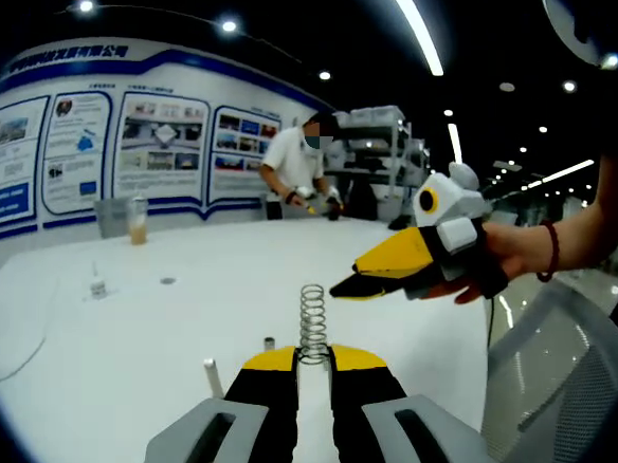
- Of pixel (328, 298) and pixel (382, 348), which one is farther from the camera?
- My answer is pixel (328, 298).
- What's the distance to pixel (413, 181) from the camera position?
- Pixel (413, 181) sits about 317.6 centimetres away.
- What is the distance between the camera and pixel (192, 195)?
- Approximately 204.7 centimetres.
